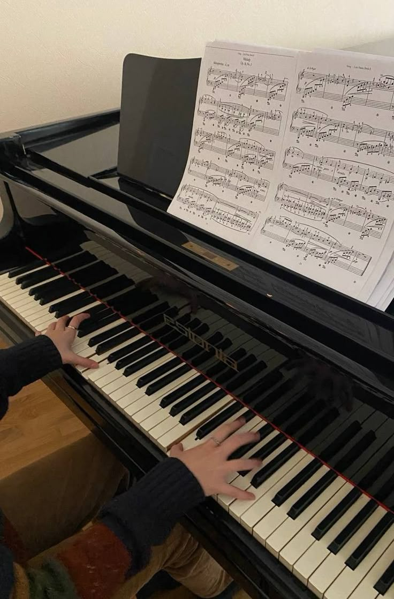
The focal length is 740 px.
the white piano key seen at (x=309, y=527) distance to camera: 36.1in
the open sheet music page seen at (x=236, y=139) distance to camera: 41.1in
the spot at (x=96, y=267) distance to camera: 49.2in
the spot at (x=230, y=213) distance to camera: 42.0in
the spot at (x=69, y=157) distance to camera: 54.5in
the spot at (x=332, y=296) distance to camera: 38.1in
